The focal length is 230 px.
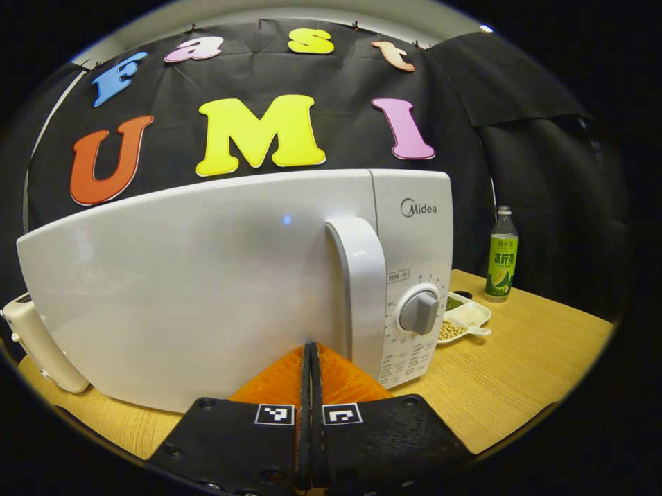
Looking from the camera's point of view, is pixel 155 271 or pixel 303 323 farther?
pixel 303 323

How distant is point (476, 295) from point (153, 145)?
87.9 cm

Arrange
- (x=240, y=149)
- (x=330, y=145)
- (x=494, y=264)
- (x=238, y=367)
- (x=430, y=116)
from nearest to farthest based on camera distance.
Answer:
(x=238, y=367) < (x=494, y=264) < (x=240, y=149) < (x=330, y=145) < (x=430, y=116)

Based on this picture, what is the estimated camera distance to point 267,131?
0.482 metres

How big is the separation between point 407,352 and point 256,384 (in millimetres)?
125

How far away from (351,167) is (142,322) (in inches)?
22.26

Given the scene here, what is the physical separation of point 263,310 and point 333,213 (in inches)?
2.85

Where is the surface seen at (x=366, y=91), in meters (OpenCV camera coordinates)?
(0.131, -0.578, 0.547)

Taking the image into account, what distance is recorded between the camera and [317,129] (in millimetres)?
519

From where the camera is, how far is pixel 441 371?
0.661ft

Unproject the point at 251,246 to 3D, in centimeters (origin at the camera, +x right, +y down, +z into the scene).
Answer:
(-4.1, -0.1, 10.8)

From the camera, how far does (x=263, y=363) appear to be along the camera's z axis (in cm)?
12.3

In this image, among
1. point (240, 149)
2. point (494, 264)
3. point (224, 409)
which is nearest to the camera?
point (224, 409)

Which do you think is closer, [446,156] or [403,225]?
[403,225]

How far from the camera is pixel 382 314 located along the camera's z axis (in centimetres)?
11.3

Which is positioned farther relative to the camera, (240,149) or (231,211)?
(240,149)

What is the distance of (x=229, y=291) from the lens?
4.27 inches

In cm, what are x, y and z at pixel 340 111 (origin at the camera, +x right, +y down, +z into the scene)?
(3.9, -45.3, 53.2)

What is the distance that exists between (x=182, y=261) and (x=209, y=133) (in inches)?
20.93

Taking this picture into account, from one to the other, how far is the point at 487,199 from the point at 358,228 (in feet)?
2.995

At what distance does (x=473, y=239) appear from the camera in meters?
0.723

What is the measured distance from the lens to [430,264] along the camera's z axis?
0.141 meters

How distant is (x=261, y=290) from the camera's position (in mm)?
114
